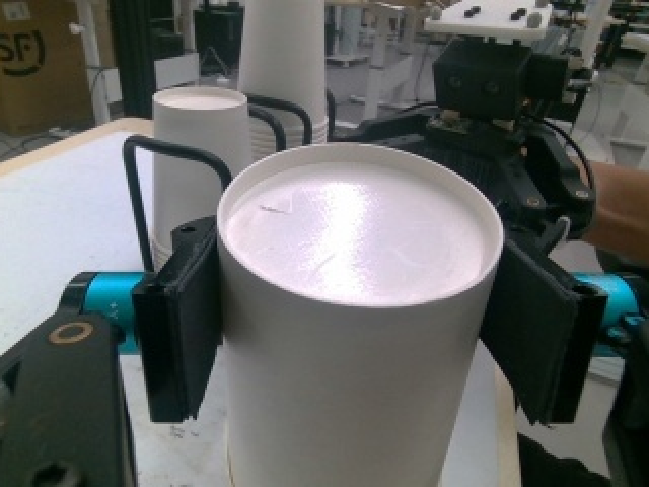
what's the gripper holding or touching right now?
it has an upside-down white paper cup between its two black fingers.
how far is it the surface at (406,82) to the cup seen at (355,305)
3.56 m
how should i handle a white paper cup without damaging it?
grip it gently on both sides, since squeezing too hard could crush its thin walls.
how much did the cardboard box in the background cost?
can't tell from the photo
